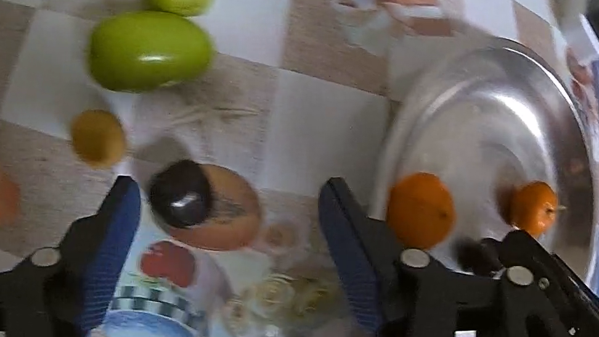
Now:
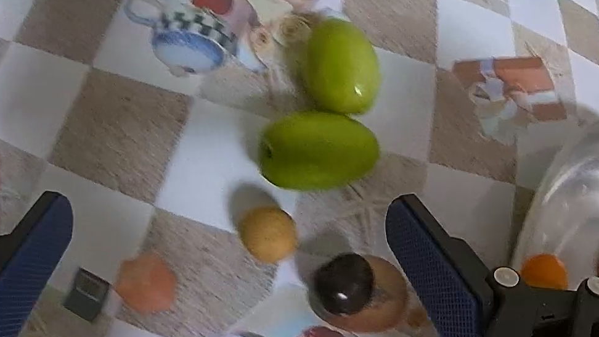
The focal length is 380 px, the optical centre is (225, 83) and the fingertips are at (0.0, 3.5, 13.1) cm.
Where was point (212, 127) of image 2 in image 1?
[51, 35]
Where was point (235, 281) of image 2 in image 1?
[72, 191]
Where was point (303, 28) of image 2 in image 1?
out of view
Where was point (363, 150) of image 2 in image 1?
[193, 49]
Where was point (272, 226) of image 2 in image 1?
[99, 129]
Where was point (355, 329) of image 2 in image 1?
[203, 246]
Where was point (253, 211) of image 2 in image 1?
[82, 115]
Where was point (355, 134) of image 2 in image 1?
[185, 33]
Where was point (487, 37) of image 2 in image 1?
out of view
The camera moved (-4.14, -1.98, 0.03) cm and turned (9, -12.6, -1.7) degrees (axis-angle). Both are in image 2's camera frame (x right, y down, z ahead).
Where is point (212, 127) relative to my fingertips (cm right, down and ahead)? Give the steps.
In image 1: (51, 35)
Lens distortion: too large to triangulate
Depth ≈ 19.8 cm
Right of the camera = (x - centre x) × depth / focal length = (212 - 225) × 19.8 / 380 = -0.7 cm
Down from the camera = (y - centre y) × depth / focal length = (127 - 83) × 19.8 / 380 = 2.3 cm
Offset = (right, down, depth) - fingertips = (-0.7, 2.3, 19.8) - (0.0, 3.5, 13.1) = (-0.7, -1.2, 6.7) cm
Between the fingers? no
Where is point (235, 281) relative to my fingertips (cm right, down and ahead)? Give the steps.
In image 1: (72, 191)
Lens distortion: too large to triangulate
Depth ≈ 16.4 cm
Right of the camera ≈ 0.5 cm
Down from the camera ≈ 9.4 cm
Offset = (right, down, depth) - fingertips = (0.5, 9.4, 16.4) - (0.0, 3.5, 13.1) = (0.5, 5.9, 3.3) cm
Between the fingers? no
